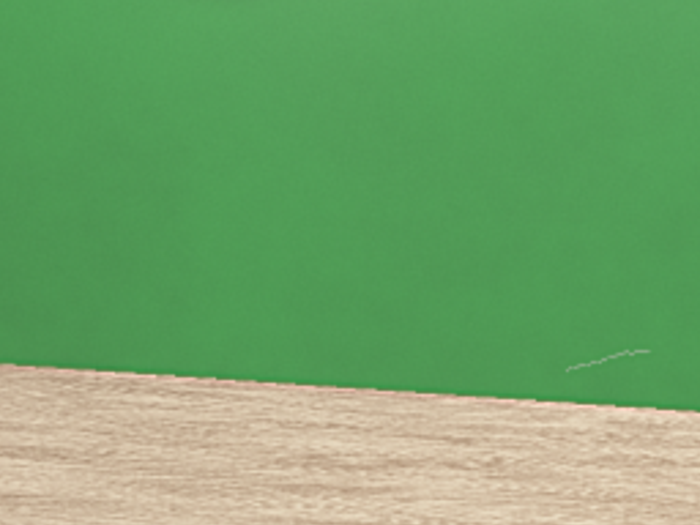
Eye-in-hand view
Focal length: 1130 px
(1) At what distance from the camera does the spot at pixel column 619, row 370 appear?
Solution: 13.0 inches
(2) In three-dimensional space, how far apart are the spot at pixel column 630, row 283 and the spot at pixel column 540, row 118?
Solution: 2.2 inches
(3) Estimate how far the spot at pixel column 619, row 370 lies from the spot at pixel column 602, row 61 in the physical scene.
Solution: 3.7 inches
(4) Would you say the spot at pixel column 540, row 118 lies more than 18 inches from where the camera is? Write 1 for yes and 0 for no.
Solution: 0
(5) Looking at this photo, what's the depth of the spot at pixel column 630, row 283?
Solution: 12.5 inches
(6) I'm checking: the spot at pixel column 602, row 61 further than 20 inches from the camera? Write 1 for yes and 0 for no.
Solution: 0
